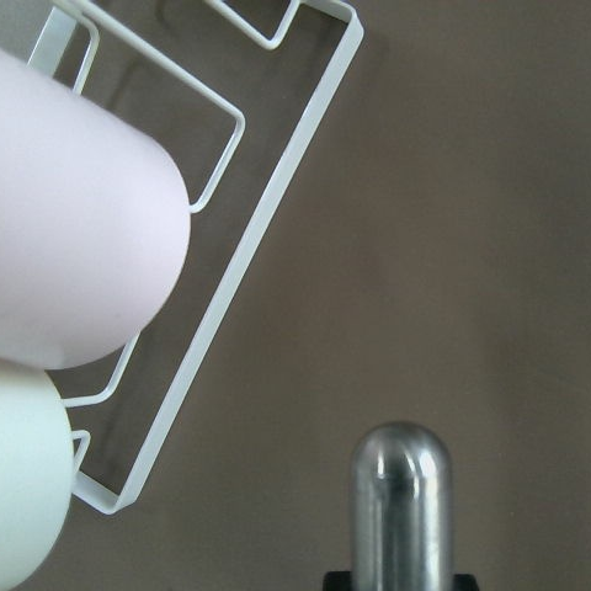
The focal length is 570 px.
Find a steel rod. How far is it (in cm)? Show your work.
Pixel: (399, 491)
Opposite edges: (352, 506), (450, 506)
Apparent span = 450 - 352 = 98 px
Real span ≈ 2.0 cm
Depth = focal length · real span / apparent span = 570 · 2.0 / 98 = 11.6 cm
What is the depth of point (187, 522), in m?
0.24
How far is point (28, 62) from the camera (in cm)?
25.9
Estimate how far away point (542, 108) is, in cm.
21.7
